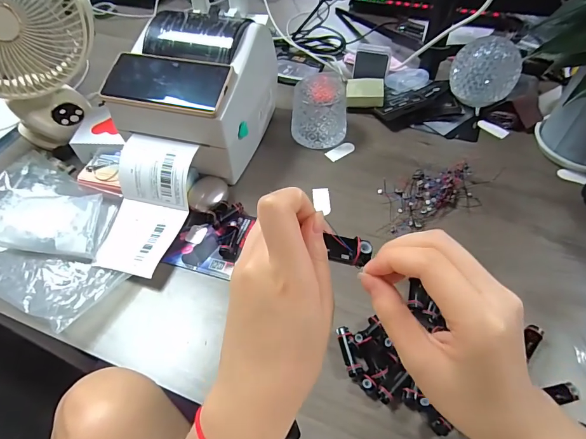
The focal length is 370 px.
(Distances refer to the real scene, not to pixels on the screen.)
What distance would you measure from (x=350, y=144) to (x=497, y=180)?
221 mm

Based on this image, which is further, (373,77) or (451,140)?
(373,77)

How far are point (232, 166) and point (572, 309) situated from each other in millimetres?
442

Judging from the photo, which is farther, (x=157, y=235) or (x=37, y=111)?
(x=37, y=111)

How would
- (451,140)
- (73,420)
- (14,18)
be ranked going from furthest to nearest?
(451,140) → (14,18) → (73,420)

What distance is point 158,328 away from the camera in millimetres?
438

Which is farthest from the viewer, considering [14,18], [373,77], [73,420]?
[373,77]

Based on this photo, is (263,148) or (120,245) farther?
(263,148)

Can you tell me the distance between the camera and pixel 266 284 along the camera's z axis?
0.192 meters

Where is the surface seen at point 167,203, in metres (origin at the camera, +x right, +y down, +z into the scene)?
(-0.167, -0.021, 0.494)

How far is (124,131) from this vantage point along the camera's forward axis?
0.505m

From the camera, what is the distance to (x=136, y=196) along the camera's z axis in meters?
0.501

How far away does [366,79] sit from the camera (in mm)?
667

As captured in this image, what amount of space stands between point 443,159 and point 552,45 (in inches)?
7.62

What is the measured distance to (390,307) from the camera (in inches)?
8.06

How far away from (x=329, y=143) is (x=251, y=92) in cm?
15.0

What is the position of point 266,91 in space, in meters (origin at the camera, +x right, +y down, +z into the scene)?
(-0.041, -0.197, 0.564)

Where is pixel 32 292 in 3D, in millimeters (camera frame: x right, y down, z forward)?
(-316, 88, 448)

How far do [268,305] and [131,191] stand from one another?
1.237 ft

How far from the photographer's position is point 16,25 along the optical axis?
0.480 m

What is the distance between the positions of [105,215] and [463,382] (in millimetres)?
477

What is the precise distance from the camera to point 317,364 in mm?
207

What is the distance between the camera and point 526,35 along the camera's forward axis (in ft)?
2.130
